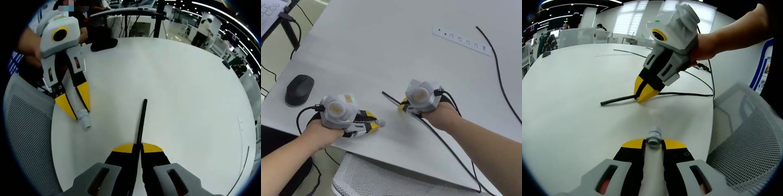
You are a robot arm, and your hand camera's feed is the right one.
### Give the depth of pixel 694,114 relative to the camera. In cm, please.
22.9cm.

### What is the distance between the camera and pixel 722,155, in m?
It's roughly 0.114m from the lens.

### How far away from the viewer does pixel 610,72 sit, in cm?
Approximately 27.7cm.

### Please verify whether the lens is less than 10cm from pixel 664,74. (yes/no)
no

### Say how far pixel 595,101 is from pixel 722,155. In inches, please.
Roughly 10.8in.

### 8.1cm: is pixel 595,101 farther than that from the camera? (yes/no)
yes

